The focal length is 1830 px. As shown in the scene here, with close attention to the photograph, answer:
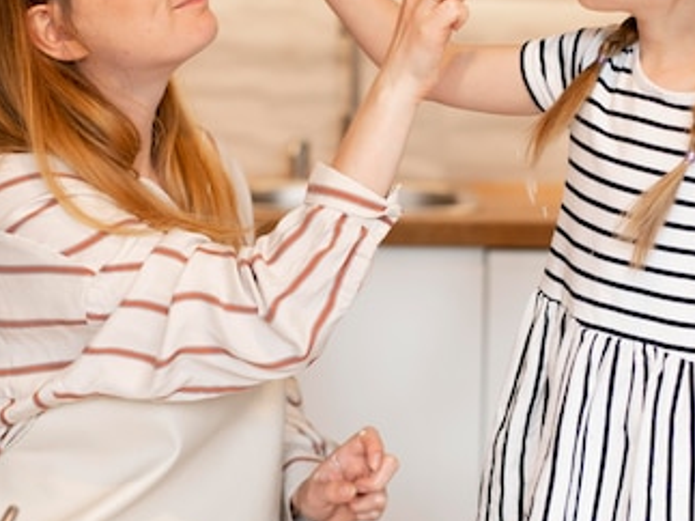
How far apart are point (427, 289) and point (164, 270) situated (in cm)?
130

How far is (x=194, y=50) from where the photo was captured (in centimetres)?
172

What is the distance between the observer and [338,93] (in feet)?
10.7

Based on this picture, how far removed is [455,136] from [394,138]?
183cm

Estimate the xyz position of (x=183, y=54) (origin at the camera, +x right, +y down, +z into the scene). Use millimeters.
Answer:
(-154, -193, 1720)

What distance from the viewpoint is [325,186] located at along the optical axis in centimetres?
144

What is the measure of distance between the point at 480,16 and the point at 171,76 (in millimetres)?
1500

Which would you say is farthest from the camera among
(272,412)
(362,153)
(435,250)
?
(435,250)

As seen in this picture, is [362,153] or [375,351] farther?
[375,351]

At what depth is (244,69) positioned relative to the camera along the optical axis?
3.28 meters

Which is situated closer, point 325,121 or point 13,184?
point 13,184

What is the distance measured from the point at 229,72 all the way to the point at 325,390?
29.5 inches

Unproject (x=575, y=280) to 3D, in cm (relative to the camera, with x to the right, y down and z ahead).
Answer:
(22, 2, 180)

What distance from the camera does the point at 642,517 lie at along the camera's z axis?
1.72 meters

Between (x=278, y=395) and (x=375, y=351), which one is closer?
(x=278, y=395)

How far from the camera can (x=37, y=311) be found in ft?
5.14

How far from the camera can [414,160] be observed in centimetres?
328

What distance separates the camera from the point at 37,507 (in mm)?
1598

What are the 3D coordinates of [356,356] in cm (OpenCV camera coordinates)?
(1, 15, 279)

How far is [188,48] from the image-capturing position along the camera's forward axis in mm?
1710

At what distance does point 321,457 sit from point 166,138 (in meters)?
0.36

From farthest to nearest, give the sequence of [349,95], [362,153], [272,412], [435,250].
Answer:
1. [349,95]
2. [435,250]
3. [272,412]
4. [362,153]

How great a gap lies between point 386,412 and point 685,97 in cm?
117
